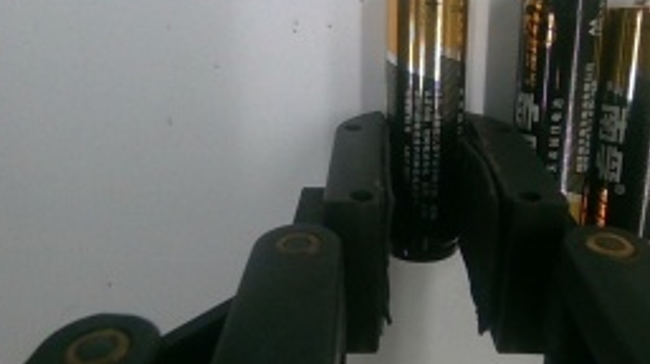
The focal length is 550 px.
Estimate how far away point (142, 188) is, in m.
0.108
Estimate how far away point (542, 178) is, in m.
0.075
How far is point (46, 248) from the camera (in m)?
0.111
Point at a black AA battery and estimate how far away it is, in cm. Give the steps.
Position in the image: (562, 8)
Edges: (516, 98), (591, 102)
Size in pixels = √((591 - 516)² + (102 - 98)²) = 75 px
True size ≈ 1.3 cm
Distance = focal length × true size / size in pixels = 550 × 1.3 / 75 = 9.5 cm
